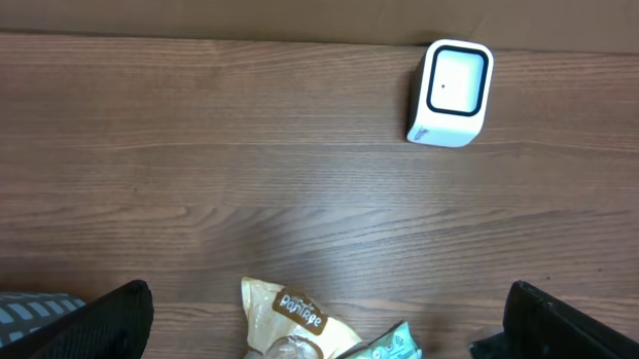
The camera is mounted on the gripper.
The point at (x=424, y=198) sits 471 mm from the camera.
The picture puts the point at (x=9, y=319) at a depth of 299 mm.
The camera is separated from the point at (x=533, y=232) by 466 mm.
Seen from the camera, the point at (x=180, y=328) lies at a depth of 423 mm.
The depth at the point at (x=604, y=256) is 463 mm.
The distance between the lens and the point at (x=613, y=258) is 463 mm.
